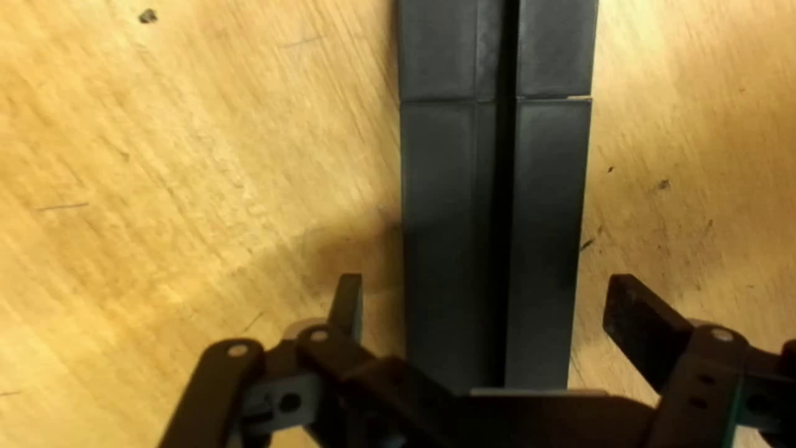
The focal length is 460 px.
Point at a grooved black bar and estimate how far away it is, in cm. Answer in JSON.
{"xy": [551, 150], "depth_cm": 15.2}
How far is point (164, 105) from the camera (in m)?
0.157
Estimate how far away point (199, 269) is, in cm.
17.4
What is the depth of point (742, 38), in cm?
16.3
